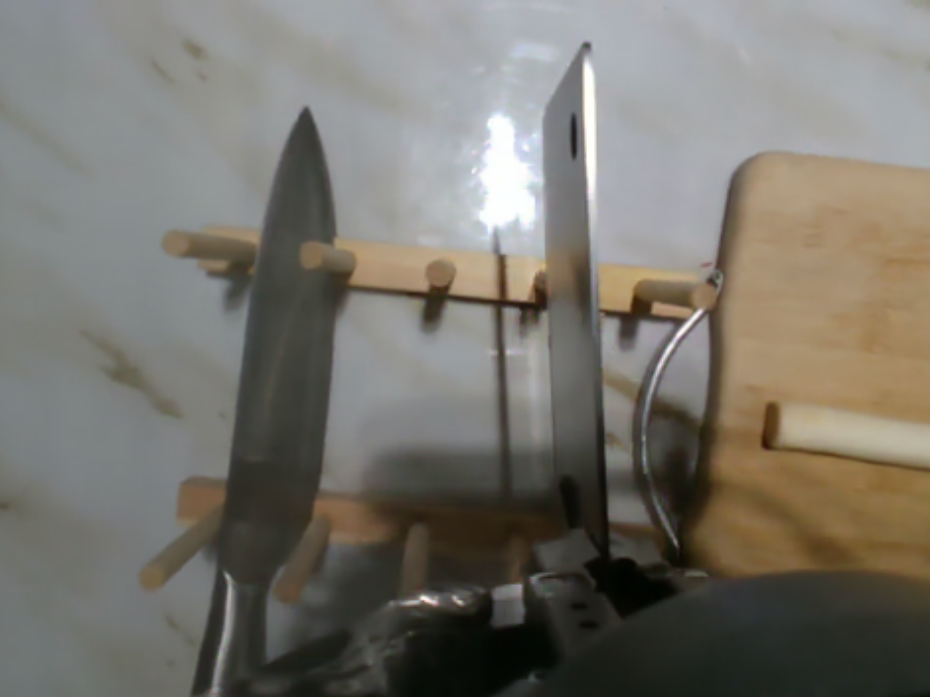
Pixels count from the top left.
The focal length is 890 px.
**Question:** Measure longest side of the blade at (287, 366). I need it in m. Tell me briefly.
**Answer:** 0.189 meters or so.

